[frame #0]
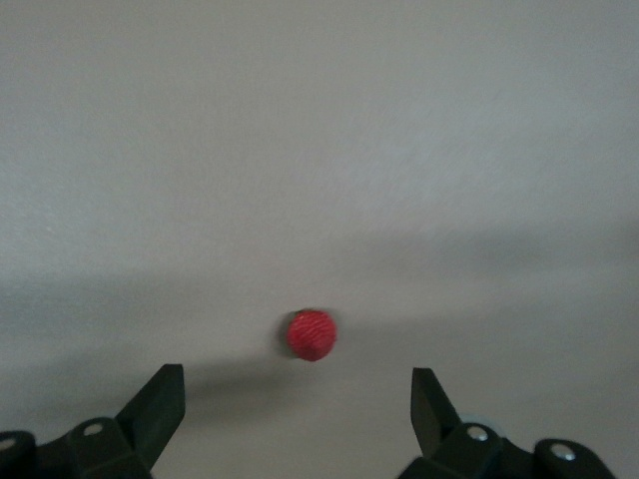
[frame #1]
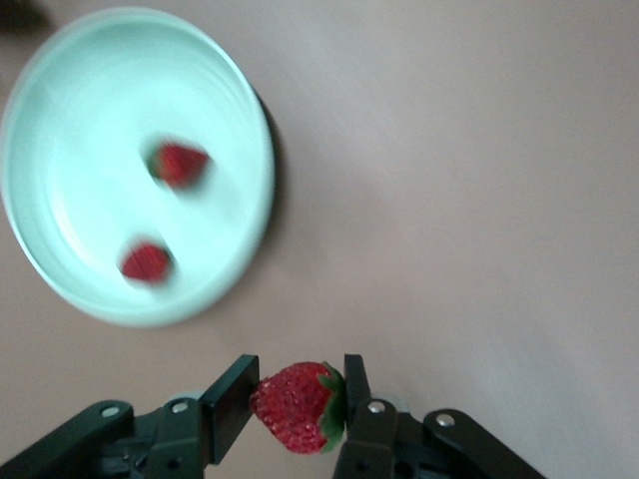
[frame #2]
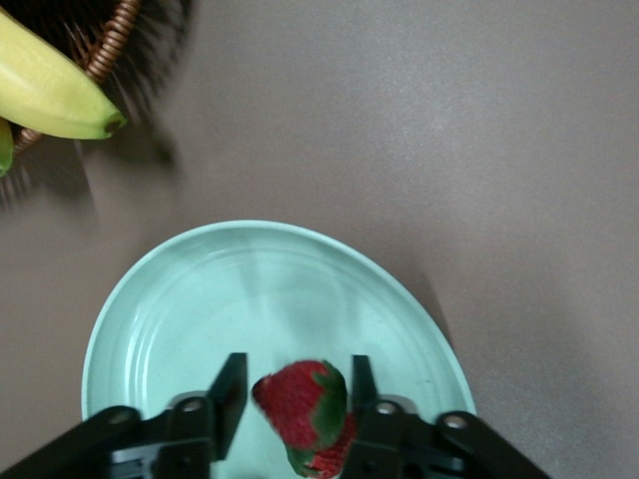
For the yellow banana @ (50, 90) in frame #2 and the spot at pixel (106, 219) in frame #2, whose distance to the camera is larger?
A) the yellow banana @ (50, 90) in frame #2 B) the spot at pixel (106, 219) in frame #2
B)
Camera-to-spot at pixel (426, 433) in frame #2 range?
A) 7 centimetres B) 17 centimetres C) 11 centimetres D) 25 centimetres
C)
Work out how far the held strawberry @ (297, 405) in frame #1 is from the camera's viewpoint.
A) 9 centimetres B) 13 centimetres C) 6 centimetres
B)
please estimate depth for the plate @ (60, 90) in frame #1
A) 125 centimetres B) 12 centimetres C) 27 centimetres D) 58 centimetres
C)
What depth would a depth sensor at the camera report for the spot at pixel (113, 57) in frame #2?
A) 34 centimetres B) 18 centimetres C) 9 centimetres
B)
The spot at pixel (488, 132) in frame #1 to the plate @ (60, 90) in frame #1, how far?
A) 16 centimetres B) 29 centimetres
B)
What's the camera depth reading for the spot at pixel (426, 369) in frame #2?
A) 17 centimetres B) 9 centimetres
A)
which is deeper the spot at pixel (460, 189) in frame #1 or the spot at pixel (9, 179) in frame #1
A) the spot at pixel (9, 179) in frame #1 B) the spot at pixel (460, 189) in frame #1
A)
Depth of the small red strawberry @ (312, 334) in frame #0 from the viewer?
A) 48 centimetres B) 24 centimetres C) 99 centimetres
B)
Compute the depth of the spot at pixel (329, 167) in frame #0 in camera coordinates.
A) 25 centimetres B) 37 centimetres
A)
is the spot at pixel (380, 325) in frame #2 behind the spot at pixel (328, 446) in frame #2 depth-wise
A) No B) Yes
B)
